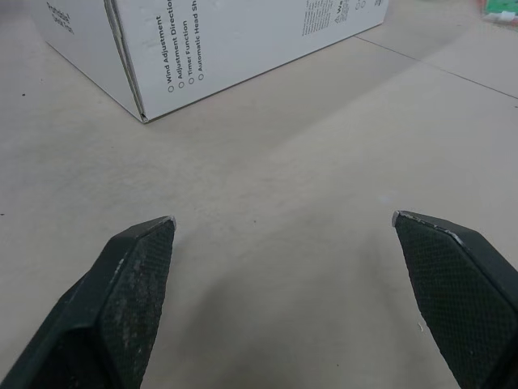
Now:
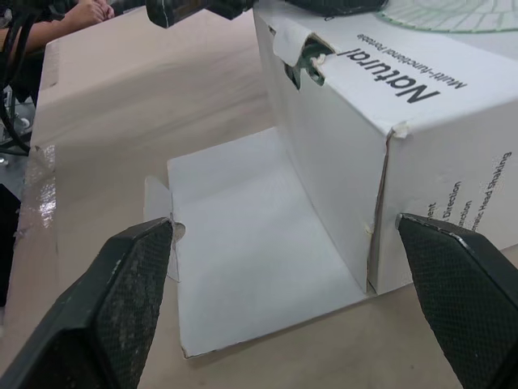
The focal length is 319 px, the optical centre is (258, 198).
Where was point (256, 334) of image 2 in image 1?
out of view
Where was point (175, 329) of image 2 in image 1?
out of view
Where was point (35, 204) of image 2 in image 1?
out of view
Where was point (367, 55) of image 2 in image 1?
out of view
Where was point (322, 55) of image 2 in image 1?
out of view
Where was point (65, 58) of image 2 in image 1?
out of view
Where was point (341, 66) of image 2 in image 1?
out of view
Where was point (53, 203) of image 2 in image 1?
out of view
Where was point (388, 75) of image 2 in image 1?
out of view
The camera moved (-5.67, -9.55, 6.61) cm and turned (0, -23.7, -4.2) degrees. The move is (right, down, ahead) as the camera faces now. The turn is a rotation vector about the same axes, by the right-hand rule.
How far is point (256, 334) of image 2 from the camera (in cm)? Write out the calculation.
In image 1: out of view, so can't triangulate
Depth by eye ~ 12.7 cm
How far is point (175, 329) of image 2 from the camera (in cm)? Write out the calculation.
In image 1: out of view, so can't triangulate
Depth by eye ~ 13.6 cm
